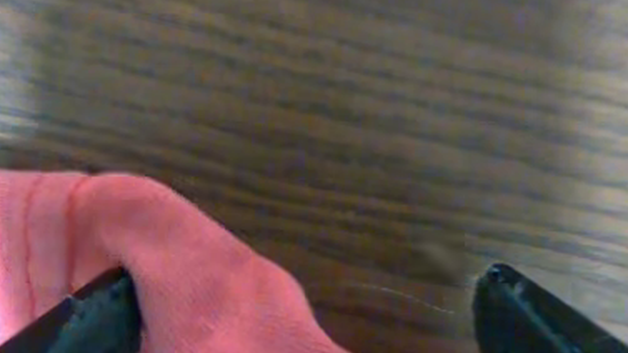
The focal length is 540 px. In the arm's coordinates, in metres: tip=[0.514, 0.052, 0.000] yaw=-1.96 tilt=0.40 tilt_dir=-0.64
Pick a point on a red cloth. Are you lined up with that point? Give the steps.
Red cloth: pixel (44, 228)
Where the gripper would land: (304, 295)
Error right in the image ~ -0.042 m
Error up in the image ~ 0.013 m
Image right, in the arm's axes = (cos(yaw), sin(yaw)) = (cos(-1.96), sin(-1.96)) = (-0.379, -0.925)
Image up, in the arm's axes = (-sin(yaw), cos(yaw)) = (0.925, -0.379)
Move = error right * image right + error up * image up = -0.042 * (-0.379, -0.925) + 0.013 * (0.925, -0.379) = (0.028, 0.034) m
Goal = tip + move = (0.514, 0.052) + (0.028, 0.034) = (0.542, 0.086) m
Distance to move = sqrt(0.028**2 + 0.034**2) = 0.044 m
Lined up (within 0.02 m)? 0.044 >= 0.02, so no
